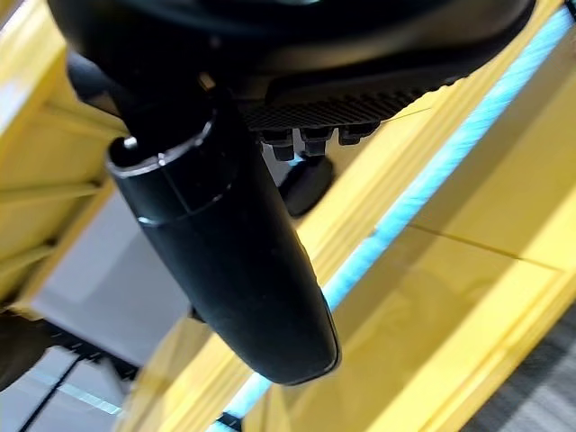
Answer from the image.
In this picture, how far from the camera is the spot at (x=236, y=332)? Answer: Estimated at 6.8 centimetres.
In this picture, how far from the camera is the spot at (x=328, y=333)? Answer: Estimated at 8.3 centimetres.
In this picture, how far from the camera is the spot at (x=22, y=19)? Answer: Estimated at 23.6 centimetres.
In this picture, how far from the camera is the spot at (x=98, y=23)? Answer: Estimated at 4.0 centimetres.
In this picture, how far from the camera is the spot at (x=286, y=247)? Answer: Estimated at 6.5 centimetres.
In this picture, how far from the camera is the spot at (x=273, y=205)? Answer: Estimated at 6.3 centimetres.
